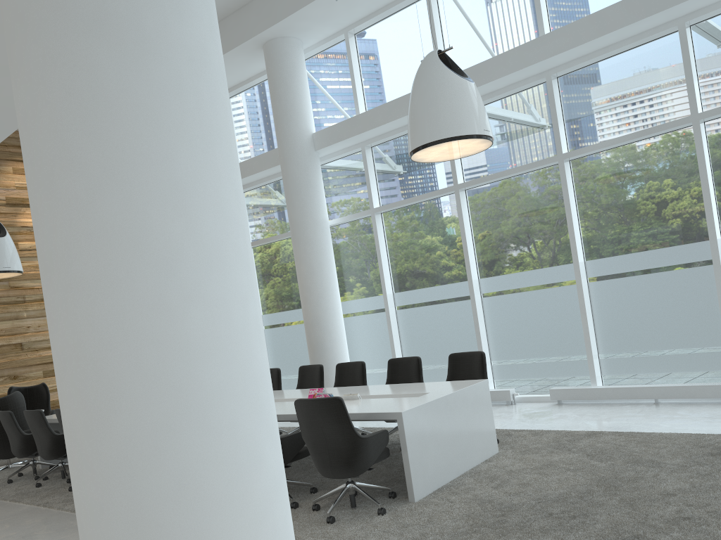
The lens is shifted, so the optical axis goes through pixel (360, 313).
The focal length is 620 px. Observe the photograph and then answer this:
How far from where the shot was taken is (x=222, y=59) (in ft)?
6.71

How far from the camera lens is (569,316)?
27.2 ft

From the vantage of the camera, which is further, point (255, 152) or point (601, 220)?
point (255, 152)

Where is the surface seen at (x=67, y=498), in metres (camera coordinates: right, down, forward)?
(-3.23, 2.05, 6.87)

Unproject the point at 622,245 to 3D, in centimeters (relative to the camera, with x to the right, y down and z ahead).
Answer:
(325, -84, 775)

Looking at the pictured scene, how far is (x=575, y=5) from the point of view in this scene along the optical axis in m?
7.84

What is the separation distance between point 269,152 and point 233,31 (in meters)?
1.98

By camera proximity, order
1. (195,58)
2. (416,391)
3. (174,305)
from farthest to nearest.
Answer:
(416,391) > (195,58) > (174,305)

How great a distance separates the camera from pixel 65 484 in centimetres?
768

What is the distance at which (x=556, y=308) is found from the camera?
840cm

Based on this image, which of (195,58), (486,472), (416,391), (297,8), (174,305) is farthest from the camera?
(297,8)

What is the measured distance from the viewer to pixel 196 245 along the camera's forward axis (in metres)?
1.80

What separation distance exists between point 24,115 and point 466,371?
5541 mm

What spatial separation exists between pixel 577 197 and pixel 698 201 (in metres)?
1.42

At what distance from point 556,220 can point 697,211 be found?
1693 mm

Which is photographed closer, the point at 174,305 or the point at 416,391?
the point at 174,305

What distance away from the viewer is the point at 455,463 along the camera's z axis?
548 centimetres

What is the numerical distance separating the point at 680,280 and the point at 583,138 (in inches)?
84.5

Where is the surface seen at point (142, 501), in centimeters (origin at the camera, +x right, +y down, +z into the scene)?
(-60, 52, 173)

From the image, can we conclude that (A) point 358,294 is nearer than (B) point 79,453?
No

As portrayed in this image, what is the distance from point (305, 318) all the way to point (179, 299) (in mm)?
8467

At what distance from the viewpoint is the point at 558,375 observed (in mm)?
8484

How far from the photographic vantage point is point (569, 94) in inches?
315
